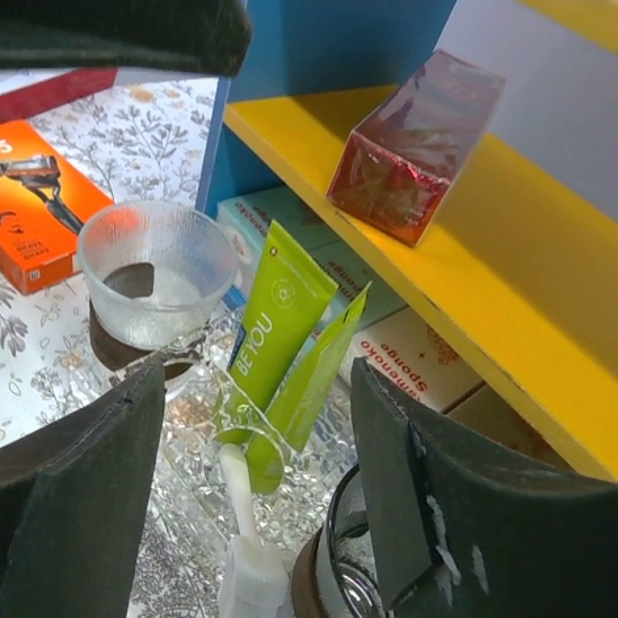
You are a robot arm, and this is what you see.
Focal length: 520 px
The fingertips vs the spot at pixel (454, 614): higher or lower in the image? Higher.
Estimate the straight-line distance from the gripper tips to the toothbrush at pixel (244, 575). 5.4 centimeters.
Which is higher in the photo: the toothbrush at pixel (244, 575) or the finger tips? The finger tips.
